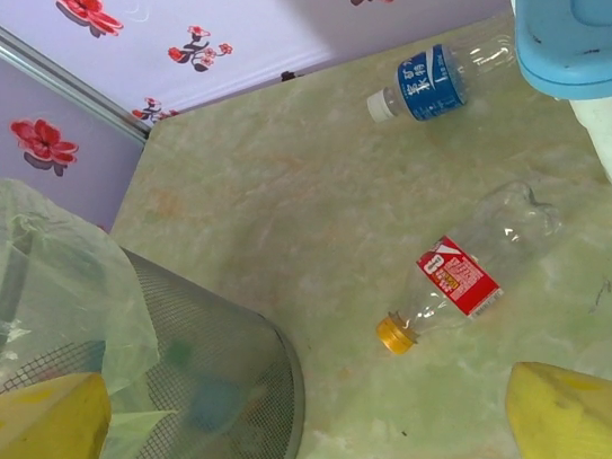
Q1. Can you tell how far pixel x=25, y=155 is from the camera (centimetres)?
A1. 75.2

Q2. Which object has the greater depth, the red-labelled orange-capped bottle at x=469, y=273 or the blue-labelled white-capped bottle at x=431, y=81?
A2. blue-labelled white-capped bottle

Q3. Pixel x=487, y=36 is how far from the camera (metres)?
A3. 0.461

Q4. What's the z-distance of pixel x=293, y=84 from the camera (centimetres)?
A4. 63.5

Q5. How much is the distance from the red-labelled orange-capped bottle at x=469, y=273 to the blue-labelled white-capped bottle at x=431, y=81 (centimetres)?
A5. 19.3

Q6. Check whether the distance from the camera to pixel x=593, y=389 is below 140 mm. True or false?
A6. true

